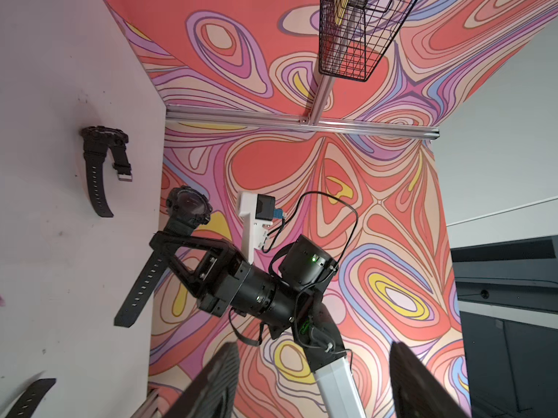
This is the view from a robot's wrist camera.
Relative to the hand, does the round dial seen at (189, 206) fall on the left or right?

left

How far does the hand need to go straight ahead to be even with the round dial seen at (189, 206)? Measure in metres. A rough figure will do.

0.21

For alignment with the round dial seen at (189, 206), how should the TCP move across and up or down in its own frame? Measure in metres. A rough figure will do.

left: 0.15, then down: 0.04

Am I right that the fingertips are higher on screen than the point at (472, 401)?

yes

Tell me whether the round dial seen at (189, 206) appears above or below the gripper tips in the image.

above

